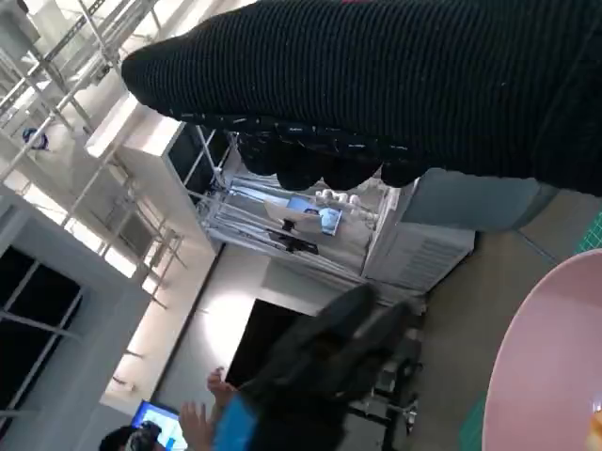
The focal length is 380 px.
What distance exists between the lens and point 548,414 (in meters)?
0.29

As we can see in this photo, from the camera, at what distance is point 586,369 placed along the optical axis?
0.935ft

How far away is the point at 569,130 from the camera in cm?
7.3

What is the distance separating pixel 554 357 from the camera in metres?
0.29

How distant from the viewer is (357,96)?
0.09m

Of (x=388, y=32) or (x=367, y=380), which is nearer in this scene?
(x=388, y=32)

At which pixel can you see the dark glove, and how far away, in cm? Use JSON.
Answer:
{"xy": [395, 85], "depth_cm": 8.5}

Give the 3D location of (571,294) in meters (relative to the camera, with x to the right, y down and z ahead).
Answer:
(0.195, 0.051, 0.271)

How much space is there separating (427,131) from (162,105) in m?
0.07

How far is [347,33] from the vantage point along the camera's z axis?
0.09 metres

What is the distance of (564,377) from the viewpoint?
0.29 meters

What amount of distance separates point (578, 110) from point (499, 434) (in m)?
0.30

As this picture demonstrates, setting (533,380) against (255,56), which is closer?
(255,56)

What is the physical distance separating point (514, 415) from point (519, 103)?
0.31 metres

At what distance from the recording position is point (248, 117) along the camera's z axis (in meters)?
0.10

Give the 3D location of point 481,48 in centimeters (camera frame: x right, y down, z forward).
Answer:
(3.8, -3.6, 7.8)
